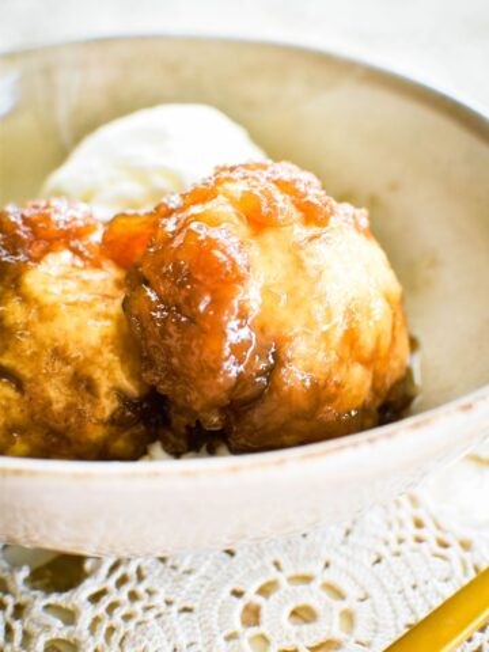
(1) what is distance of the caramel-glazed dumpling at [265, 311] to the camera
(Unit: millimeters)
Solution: 221 millimeters
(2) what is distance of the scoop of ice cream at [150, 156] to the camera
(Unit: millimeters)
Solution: 292 millimeters
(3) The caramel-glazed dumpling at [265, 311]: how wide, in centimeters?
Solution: 5.4 centimeters
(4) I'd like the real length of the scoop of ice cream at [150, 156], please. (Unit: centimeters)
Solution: 5.1 centimeters
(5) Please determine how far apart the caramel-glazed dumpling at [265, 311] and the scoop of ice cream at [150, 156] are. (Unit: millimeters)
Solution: 85 millimeters
